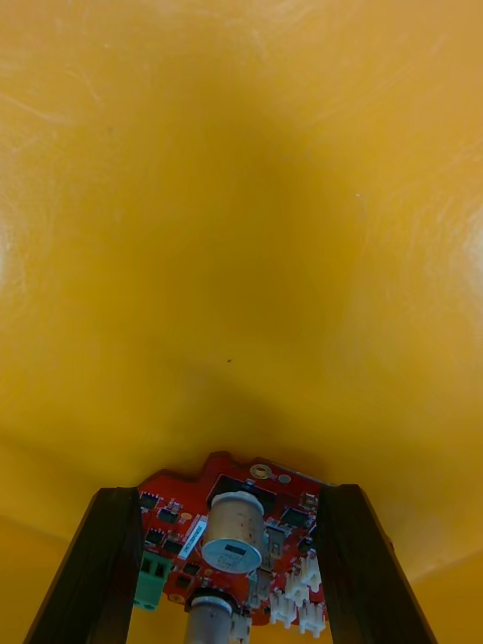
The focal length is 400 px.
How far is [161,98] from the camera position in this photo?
0.218 ft

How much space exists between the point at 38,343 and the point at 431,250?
0.091m

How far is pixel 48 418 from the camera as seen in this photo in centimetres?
10.7

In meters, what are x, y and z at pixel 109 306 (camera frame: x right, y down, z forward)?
(-0.027, -0.001, 0.088)

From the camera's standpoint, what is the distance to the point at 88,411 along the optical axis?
10.6 cm

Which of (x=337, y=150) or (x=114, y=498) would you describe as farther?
(x=114, y=498)

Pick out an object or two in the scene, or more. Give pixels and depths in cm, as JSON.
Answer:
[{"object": "circuit board", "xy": [291, 518], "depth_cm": 11.8}, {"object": "sticker", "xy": [194, 537], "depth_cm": 12.9}]

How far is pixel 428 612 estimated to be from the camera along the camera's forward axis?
156 millimetres

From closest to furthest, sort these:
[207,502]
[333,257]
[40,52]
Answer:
[40,52], [333,257], [207,502]

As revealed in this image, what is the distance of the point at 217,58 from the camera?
6.4 centimetres

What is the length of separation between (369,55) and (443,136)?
2.0 cm

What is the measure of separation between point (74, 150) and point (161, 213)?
0.74 inches

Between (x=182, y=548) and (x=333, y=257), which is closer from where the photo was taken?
(x=333, y=257)

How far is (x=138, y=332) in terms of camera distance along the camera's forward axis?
9.2 cm

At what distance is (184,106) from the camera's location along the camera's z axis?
0.067 meters

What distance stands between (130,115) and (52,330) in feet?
0.167

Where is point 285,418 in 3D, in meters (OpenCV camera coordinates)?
(0.015, 0.029, 0.108)

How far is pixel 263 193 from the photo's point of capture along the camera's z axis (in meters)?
0.076
